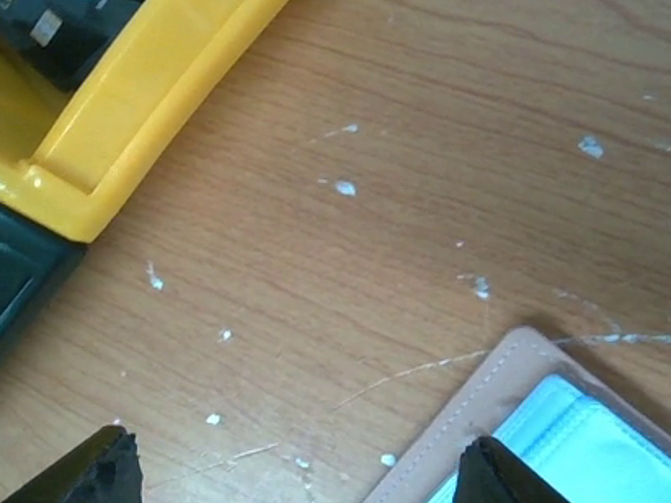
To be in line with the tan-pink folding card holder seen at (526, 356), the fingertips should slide 5.6 centimetres to the right.
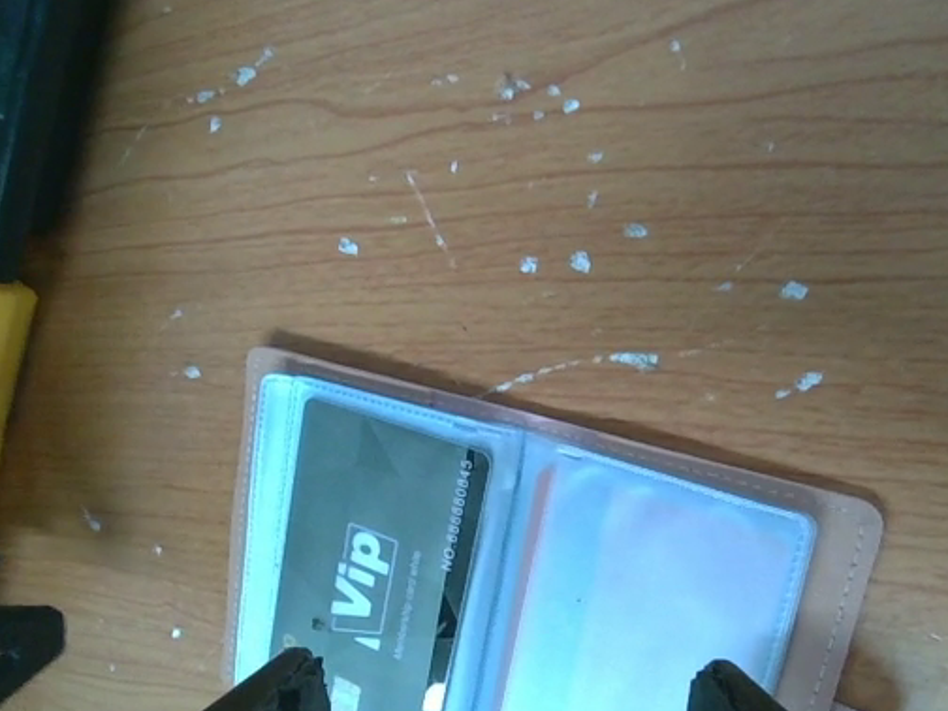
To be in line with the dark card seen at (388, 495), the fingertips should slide 3.0 centimetres to the left.
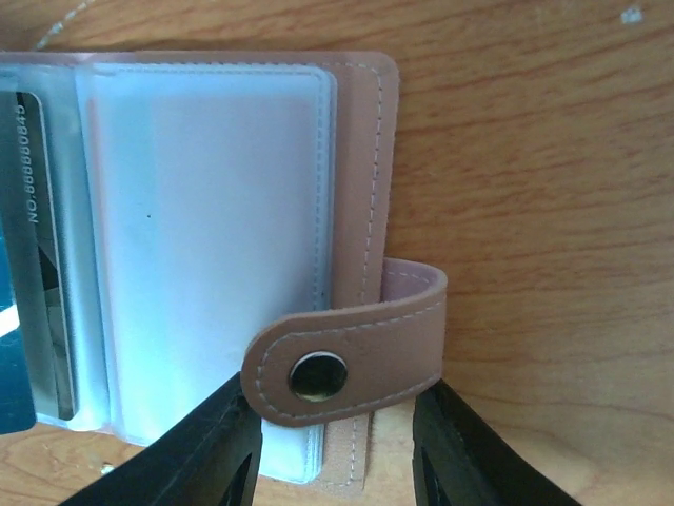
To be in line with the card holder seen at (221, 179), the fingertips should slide 2.5 centimetres to the left.
